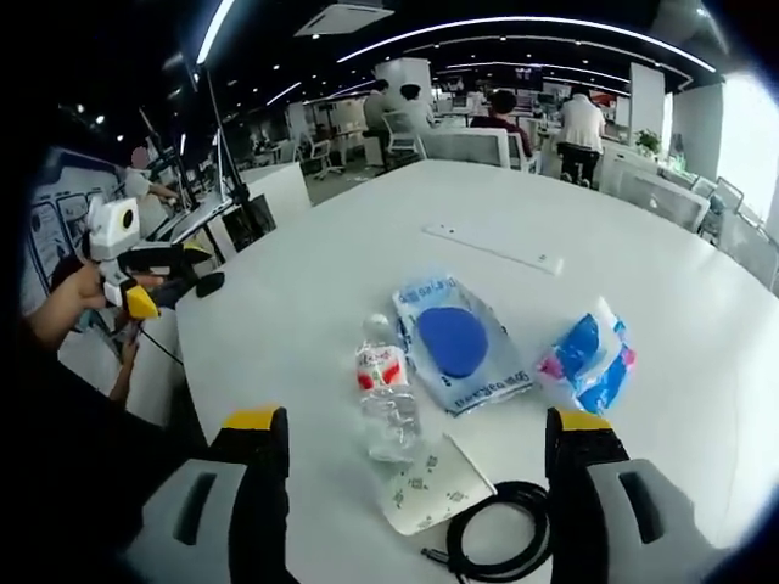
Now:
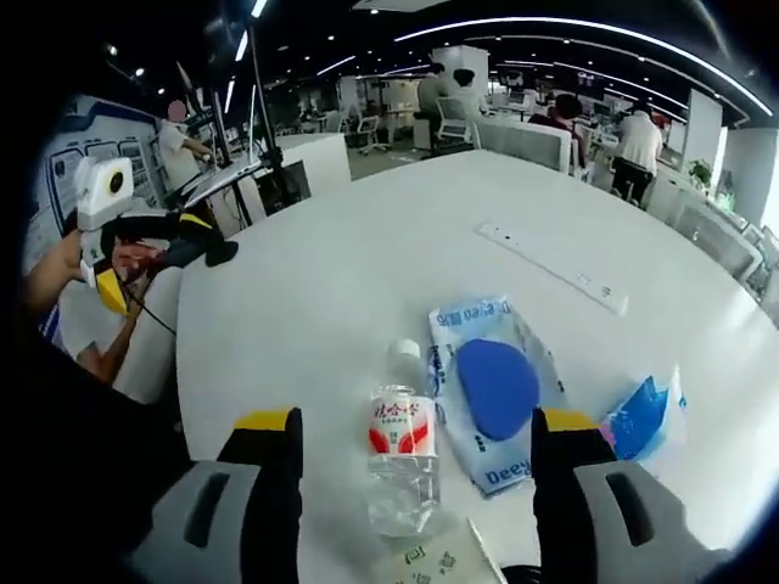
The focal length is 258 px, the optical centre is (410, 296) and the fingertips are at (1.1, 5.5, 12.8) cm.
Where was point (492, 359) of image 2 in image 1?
[445, 320]
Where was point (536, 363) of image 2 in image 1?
[481, 317]
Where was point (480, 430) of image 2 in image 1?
[444, 372]
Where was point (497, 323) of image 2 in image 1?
[446, 294]
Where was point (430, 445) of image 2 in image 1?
[403, 377]
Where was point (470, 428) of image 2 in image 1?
[436, 372]
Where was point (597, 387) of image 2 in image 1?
[538, 329]
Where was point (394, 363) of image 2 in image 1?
[368, 332]
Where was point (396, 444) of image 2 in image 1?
[377, 380]
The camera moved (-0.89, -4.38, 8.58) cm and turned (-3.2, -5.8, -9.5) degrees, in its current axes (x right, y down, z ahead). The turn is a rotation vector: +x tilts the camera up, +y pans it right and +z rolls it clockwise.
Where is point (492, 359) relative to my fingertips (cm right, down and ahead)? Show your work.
In image 1: (445, 320)
Lens distortion: too large to triangulate
Estimated depth ~ 25.6 cm
Right of the camera ~ 8.6 cm
Down from the camera ~ 6.6 cm
From the fingertips = (right, down, depth) - fingertips = (8.6, 6.6, 25.6) - (1.1, 5.5, 12.8) = (7.5, 1.1, 12.8) cm
Between the fingers? no
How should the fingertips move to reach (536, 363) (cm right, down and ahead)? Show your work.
In image 1: (481, 317)
Lens distortion: too large to triangulate
Estimated depth ~ 24.3 cm
Right of the camera ~ 13.3 cm
Down from the camera ~ 7.1 cm
From the fingertips = (right, down, depth) - fingertips = (13.3, 7.1, 24.3) - (1.1, 5.5, 12.8) = (12.2, 1.6, 11.5) cm
Between the fingers? no
